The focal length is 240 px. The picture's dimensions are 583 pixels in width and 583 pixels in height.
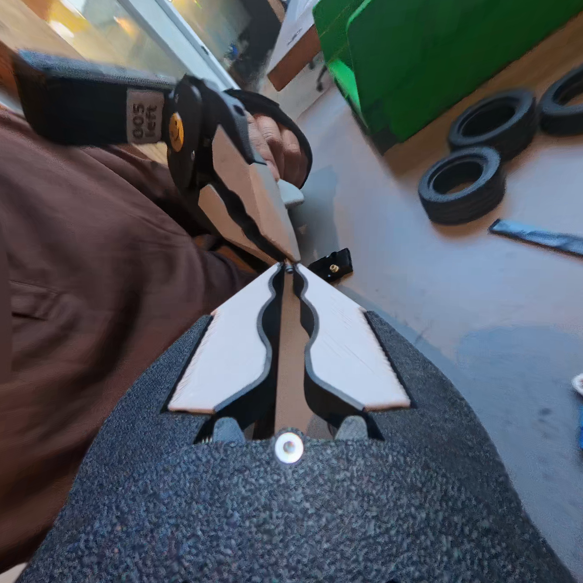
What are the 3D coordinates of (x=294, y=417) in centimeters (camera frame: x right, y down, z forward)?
(0.2, 8.6, 16.8)

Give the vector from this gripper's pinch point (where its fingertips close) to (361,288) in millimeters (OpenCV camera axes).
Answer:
(53, 12, 30)

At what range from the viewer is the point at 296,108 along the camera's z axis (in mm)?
508

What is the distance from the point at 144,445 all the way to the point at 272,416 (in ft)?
0.489

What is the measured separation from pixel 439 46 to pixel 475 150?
0.311ft

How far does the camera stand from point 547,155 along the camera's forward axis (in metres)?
0.141

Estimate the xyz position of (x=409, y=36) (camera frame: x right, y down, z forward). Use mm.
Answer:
(81, -175, 168)

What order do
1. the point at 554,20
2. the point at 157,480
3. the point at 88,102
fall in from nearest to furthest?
the point at 157,480
the point at 88,102
the point at 554,20

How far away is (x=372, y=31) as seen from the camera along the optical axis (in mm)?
163

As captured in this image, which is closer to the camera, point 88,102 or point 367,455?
point 367,455

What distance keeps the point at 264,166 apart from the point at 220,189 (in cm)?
4.3

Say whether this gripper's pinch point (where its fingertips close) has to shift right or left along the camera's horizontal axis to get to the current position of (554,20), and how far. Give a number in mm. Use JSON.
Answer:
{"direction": "right", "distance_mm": 184}

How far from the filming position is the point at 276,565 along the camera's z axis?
1.48 inches

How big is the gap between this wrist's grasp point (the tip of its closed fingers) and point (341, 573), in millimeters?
129

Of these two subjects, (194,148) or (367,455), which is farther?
(194,148)

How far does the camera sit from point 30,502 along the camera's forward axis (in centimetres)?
17.8

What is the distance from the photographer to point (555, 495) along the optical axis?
3.41 inches

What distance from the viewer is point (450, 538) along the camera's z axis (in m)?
0.040

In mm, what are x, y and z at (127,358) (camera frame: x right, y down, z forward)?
(-155, 63, 231)

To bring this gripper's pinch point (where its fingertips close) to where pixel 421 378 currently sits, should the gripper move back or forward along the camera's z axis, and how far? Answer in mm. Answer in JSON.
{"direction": "back", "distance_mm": 81}

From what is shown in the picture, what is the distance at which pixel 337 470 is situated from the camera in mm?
48

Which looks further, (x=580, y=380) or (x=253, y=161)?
(x=253, y=161)

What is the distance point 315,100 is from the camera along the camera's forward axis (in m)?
0.465

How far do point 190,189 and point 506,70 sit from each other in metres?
0.265

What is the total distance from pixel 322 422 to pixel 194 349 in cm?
11.0

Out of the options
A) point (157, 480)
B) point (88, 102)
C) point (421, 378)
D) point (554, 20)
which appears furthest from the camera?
point (554, 20)

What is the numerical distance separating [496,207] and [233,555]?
0.193 metres
